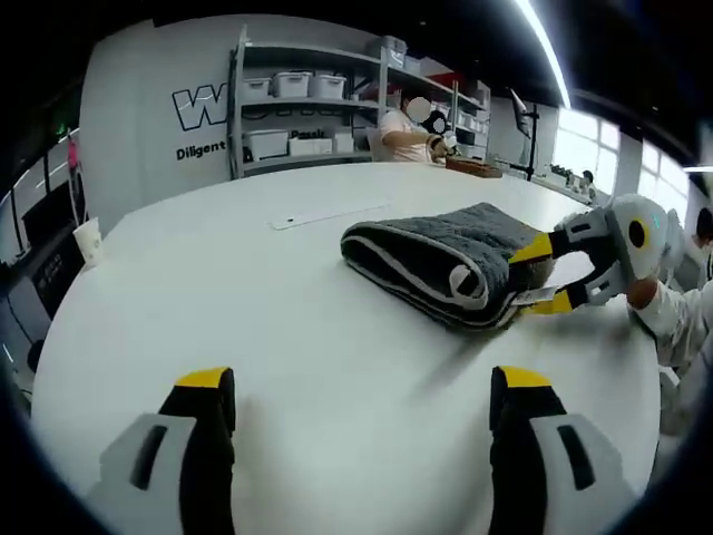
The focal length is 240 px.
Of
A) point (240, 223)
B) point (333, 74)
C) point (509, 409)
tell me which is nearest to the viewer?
point (509, 409)

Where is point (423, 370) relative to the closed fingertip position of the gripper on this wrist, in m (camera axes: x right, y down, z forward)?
(0.046, 0.020, 0.022)

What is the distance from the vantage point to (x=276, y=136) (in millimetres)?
1877

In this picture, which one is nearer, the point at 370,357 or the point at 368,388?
the point at 368,388

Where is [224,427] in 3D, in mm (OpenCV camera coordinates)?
(-52, 61, 63)

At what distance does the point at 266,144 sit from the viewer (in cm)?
185.2

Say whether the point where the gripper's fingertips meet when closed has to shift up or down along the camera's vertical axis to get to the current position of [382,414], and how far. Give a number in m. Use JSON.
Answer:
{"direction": "down", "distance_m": 0.035}

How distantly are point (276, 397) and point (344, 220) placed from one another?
310 millimetres

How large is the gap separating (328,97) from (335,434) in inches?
94.51

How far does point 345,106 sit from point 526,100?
5149 millimetres

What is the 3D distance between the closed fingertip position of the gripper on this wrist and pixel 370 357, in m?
0.036

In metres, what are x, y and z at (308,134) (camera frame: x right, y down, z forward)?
(-0.622, -1.579, 2.415)

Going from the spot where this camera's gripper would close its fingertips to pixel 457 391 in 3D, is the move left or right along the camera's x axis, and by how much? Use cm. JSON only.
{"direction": "right", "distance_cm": 6.6}

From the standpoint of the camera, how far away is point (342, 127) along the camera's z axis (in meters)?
2.571

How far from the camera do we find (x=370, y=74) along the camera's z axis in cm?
229.5

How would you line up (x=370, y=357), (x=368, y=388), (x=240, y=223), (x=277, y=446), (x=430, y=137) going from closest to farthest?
(x=277, y=446)
(x=368, y=388)
(x=370, y=357)
(x=240, y=223)
(x=430, y=137)

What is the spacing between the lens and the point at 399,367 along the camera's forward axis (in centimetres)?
14.9

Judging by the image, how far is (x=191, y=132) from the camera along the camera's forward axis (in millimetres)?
1568

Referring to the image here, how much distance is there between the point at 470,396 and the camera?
12.5 centimetres

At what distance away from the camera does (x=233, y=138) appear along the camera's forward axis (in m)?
1.854

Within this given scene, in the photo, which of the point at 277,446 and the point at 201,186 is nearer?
the point at 277,446

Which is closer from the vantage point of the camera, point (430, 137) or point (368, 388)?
point (368, 388)

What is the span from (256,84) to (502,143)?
204.73 inches

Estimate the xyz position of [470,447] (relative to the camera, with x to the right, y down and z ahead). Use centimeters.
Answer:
(6.3, 10.2, 9.4)

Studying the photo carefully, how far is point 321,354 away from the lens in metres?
0.157

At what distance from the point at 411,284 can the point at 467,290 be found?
54 millimetres

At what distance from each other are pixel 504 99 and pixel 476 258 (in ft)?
20.904
